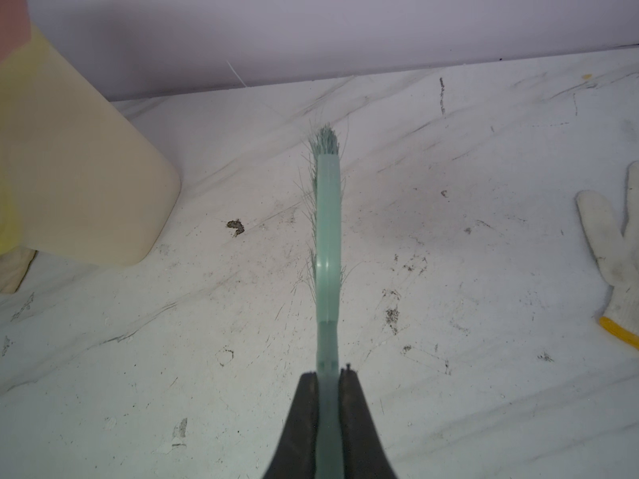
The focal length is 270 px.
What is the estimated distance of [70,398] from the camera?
1.238 feet

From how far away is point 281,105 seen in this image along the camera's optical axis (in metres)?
0.48

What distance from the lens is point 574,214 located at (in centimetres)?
31.5

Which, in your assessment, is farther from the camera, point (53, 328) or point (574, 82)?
point (53, 328)

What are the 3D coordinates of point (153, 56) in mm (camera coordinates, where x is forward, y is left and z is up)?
(512, 315, 328)

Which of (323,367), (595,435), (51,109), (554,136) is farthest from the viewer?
(554,136)

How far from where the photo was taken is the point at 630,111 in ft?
1.12

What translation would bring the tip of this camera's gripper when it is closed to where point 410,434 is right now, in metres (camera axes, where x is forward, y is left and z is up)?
(0.184, -0.093, -0.139)

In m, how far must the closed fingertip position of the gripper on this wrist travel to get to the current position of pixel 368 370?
0.24

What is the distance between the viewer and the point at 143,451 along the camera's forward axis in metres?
0.33

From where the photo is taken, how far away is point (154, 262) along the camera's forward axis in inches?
16.64

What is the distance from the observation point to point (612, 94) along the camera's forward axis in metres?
0.35

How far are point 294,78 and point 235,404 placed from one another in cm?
50.5

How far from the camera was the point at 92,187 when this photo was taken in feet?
1.06

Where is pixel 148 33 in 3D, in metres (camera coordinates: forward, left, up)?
(0.474, 0.301, 0.342)

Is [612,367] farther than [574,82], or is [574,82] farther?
[574,82]

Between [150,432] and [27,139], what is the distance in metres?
0.33

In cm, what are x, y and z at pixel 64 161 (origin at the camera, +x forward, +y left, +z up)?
(29.2, 27.2, 7.9)

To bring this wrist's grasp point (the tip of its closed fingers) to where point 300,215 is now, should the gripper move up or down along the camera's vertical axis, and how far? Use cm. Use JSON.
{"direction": "up", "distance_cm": 8.1}

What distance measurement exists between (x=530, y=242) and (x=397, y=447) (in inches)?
10.32

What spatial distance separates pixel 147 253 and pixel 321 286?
42.6 cm

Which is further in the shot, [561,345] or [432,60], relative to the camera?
[432,60]

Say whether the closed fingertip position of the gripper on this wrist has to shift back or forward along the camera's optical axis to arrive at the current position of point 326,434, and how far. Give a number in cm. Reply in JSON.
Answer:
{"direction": "back", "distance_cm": 1.8}

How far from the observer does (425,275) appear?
1.082 ft

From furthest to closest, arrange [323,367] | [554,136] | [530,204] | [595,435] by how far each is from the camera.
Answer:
[554,136], [530,204], [595,435], [323,367]

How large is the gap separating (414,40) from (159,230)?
500mm

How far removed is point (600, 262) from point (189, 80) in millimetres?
709
